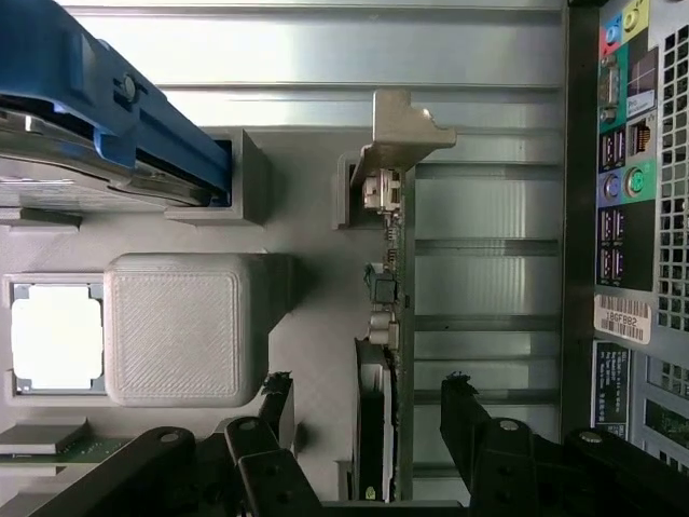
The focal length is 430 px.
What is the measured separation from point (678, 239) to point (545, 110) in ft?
0.314

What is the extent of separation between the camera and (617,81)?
188 mm

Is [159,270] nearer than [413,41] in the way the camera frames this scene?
Yes

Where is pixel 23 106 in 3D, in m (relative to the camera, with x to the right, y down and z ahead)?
(-0.053, -0.025, 0.070)

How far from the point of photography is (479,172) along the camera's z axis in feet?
0.723

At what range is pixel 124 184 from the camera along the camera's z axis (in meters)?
0.121

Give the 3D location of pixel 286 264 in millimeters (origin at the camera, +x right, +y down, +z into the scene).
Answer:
(-28, 3, 202)

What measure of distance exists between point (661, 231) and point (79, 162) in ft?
0.641

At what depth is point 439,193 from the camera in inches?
8.70

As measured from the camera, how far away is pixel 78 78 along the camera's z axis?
0.236 feet

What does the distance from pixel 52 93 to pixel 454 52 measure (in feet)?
0.655

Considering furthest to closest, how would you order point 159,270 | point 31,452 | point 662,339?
point 31,452 → point 662,339 → point 159,270

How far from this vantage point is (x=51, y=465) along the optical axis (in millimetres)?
190

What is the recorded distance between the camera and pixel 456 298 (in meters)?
0.222

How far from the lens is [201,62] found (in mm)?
220

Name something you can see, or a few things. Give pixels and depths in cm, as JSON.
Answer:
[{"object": "gpu", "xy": [386, 322], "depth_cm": 14.5}, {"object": "grey holder", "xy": [312, 350], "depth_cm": 21.8}, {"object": "square processor chip", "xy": [55, 332], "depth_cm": 20.1}]

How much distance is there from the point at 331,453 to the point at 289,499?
0.158 m

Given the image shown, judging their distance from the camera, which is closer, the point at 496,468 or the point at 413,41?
the point at 496,468
